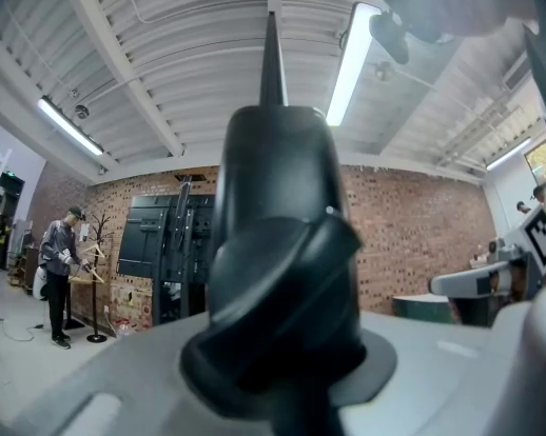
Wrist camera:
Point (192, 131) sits 1.65 metres from the camera.
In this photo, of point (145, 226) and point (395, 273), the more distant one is point (395, 273).
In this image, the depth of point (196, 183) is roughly 1.68 metres.
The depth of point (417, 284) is 1.26 metres.
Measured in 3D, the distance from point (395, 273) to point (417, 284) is 0.34 metres.
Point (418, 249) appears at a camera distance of 1.39 metres.
